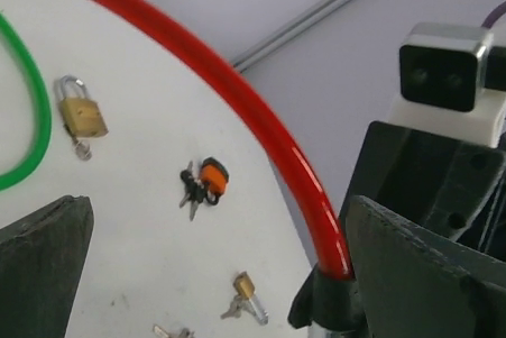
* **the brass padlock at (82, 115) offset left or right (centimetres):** 14.4 left
